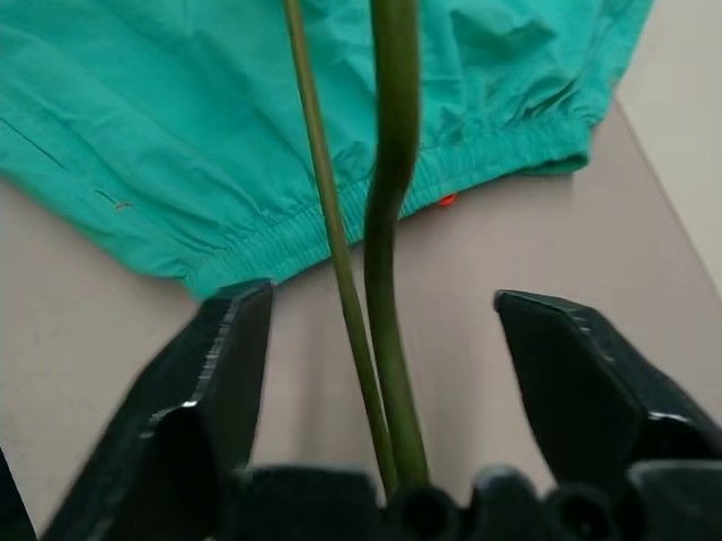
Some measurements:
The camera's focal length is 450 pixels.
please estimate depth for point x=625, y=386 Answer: 6 cm.
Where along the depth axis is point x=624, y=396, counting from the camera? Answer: 6 cm.
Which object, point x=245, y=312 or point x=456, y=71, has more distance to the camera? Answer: Point x=456, y=71.
